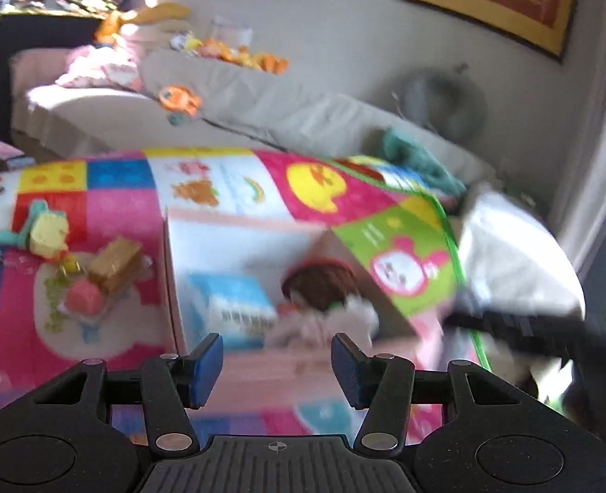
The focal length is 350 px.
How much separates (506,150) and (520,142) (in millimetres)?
71

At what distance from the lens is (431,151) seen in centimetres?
105.1

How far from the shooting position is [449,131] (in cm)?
108.1

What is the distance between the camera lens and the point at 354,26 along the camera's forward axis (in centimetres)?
126.7

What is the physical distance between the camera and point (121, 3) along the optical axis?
69.68 inches

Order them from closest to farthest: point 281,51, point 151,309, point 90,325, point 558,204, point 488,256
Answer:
point 90,325 < point 151,309 < point 488,256 < point 558,204 < point 281,51

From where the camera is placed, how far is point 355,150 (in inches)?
45.61

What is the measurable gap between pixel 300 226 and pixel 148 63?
1734 mm

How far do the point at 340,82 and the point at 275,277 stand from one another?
122.2 centimetres

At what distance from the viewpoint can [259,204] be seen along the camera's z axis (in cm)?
52.4

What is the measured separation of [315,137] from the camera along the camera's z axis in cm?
121.6

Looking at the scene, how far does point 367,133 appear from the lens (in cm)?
113.8

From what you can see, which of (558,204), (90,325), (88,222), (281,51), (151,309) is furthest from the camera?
(281,51)

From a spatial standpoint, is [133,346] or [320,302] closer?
[133,346]

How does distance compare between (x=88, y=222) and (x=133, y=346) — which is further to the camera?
(x=88, y=222)

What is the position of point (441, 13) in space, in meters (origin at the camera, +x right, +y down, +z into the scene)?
(0.566, -0.918, 1.078)

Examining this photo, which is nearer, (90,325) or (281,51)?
(90,325)

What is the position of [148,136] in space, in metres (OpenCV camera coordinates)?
(-0.517, -0.379, 1.063)

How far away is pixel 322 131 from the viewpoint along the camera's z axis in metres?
1.204

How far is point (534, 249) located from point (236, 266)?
476 mm

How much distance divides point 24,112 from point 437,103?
74.64 inches

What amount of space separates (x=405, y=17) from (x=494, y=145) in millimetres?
620

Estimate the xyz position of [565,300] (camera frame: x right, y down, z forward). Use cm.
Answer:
(41.3, 7.9, 42.6)
